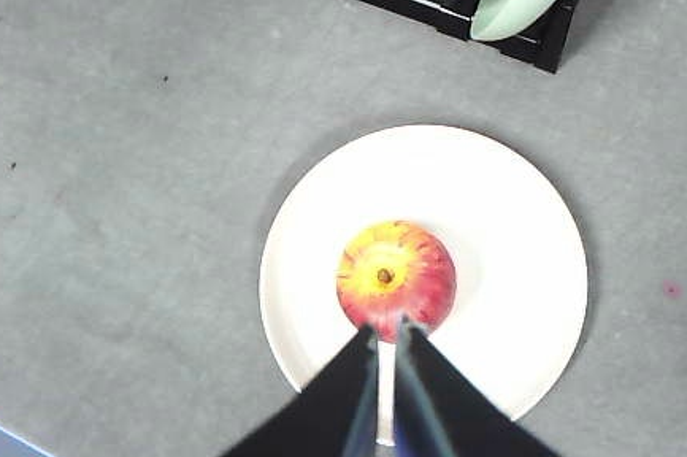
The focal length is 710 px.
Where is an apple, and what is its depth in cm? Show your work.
Location: (395, 270)
Edges: (338, 298), (450, 261)
Apparent size = √((450 − 338)² + (298 − 261)²) = 118 px
Real size ≈ 6.9 cm
Distance = focal length × real size ÷ apparent size = 710 × 6.9 ÷ 118 = 41.5 cm
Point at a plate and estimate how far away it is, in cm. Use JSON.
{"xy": [505, 226], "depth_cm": 47.2}
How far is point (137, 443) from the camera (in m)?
0.45
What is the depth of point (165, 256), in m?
0.48
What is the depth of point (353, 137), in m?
0.50
